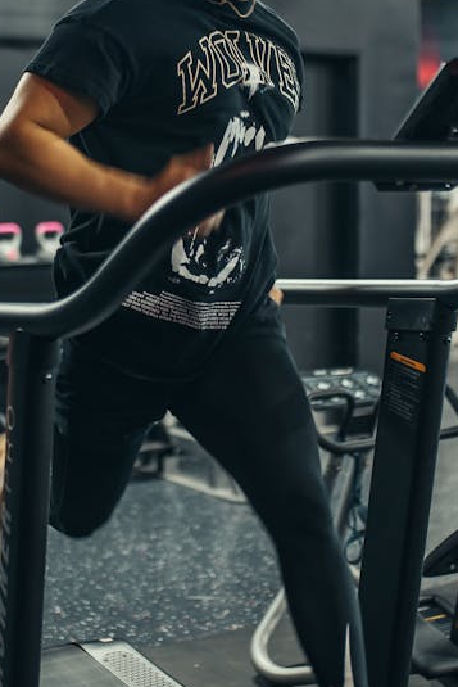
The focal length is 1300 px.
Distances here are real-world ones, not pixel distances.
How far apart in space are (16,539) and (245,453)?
441 millimetres

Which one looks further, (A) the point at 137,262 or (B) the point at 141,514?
(B) the point at 141,514

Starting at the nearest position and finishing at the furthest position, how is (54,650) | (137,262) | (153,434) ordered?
(137,262) < (54,650) < (153,434)

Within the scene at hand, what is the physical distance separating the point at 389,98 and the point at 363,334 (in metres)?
1.42

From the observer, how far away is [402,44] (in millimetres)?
7643

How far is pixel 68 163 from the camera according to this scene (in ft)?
5.98

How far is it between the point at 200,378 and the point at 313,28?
5.50 meters

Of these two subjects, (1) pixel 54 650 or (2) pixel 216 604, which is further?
(2) pixel 216 604

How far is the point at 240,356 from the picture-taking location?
2075 millimetres

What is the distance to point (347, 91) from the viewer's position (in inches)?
295

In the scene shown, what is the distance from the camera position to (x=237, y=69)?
204 cm

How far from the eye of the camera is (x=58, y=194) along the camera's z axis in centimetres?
183

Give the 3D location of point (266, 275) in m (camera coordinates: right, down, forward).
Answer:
(0.06, -0.11, 2.15)

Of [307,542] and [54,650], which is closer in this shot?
[307,542]

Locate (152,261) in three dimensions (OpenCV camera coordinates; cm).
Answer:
(-9, -10, 160)

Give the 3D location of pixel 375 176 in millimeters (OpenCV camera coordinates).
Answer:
(173, -198, 1531)

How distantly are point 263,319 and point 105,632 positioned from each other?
1.90 m

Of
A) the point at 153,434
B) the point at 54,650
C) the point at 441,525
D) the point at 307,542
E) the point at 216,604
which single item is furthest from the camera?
the point at 153,434

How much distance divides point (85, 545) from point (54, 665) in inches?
74.5

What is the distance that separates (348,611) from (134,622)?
195cm

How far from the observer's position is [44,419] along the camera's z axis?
5.60 ft

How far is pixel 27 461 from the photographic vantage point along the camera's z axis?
5.60 ft

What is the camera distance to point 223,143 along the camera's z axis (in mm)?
2042
